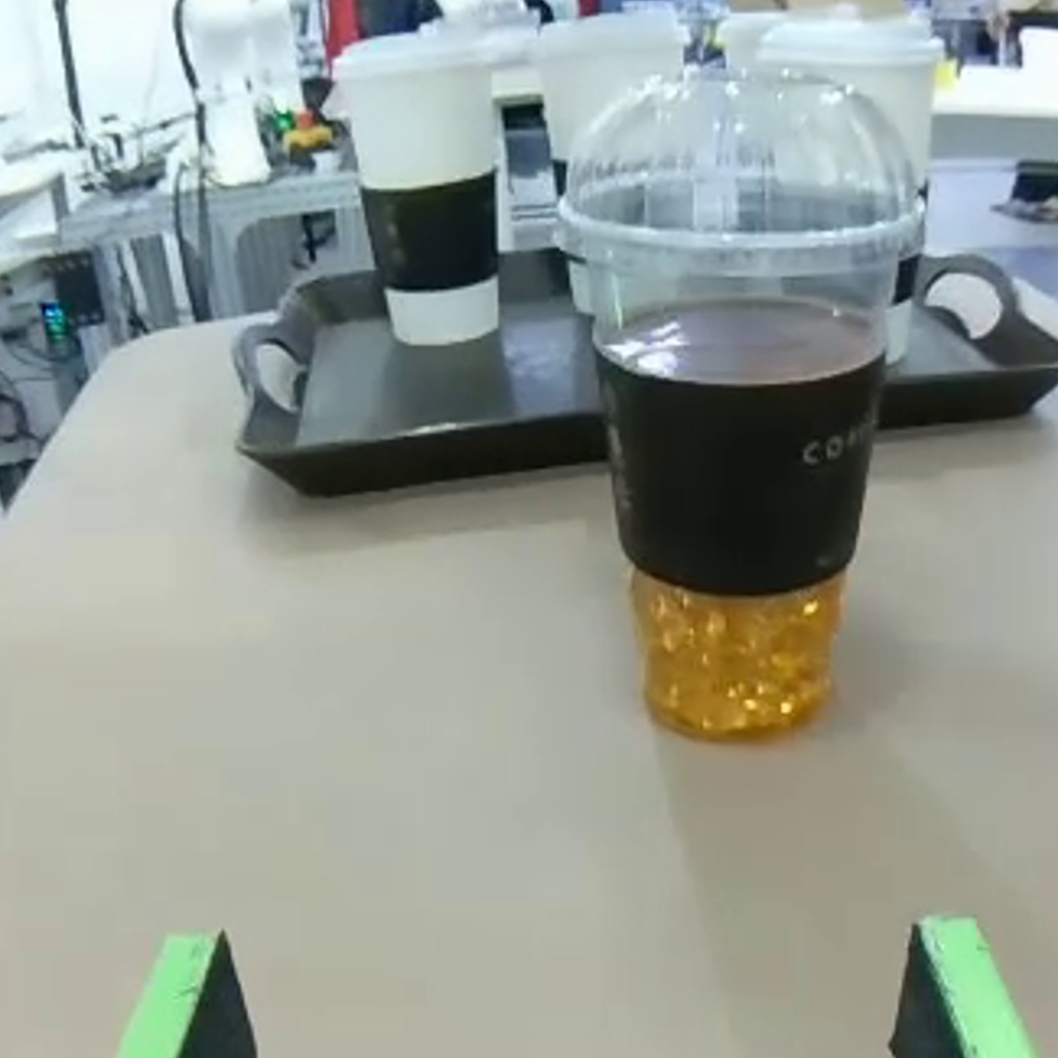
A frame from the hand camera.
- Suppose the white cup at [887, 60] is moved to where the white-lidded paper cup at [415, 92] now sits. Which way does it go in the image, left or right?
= left
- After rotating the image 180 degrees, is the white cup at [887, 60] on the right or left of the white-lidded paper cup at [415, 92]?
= left
